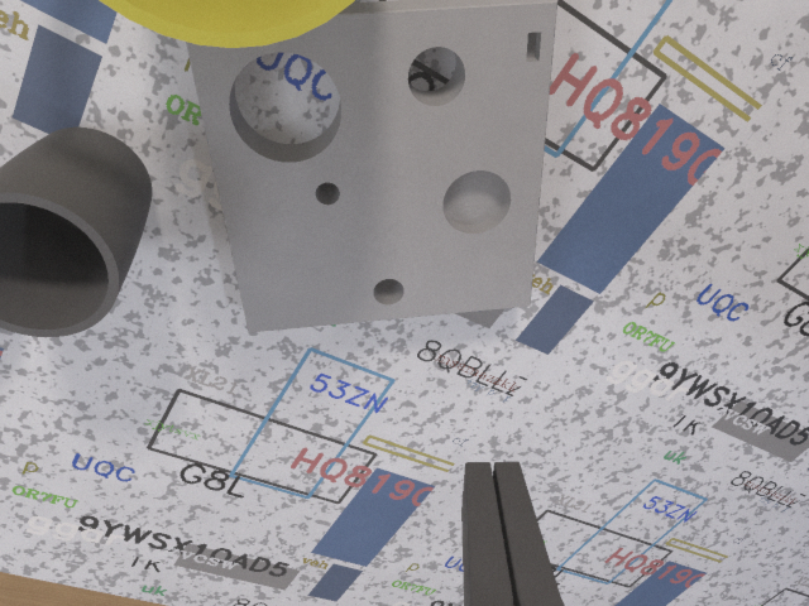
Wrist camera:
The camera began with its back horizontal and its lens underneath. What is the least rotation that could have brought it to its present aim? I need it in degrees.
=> around 35 degrees
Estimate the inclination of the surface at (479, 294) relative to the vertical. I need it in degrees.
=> around 90 degrees
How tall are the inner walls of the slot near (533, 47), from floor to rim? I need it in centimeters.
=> around 0.6 cm
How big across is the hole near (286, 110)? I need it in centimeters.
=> around 4.1 cm
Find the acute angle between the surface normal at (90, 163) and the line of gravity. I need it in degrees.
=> around 87 degrees
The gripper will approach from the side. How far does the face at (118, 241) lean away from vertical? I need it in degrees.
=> around 0 degrees
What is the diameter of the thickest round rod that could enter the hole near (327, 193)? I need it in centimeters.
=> around 1.0 cm
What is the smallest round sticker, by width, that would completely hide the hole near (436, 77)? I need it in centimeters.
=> around 2.1 cm
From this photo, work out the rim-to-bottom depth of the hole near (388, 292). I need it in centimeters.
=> around 1.4 cm
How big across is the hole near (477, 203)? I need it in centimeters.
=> around 2.9 cm
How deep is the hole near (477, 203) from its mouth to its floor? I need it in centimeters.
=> around 0.8 cm
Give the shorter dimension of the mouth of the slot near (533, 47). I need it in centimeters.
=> around 0.5 cm
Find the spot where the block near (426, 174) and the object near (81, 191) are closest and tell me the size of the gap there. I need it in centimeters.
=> around 2.8 cm
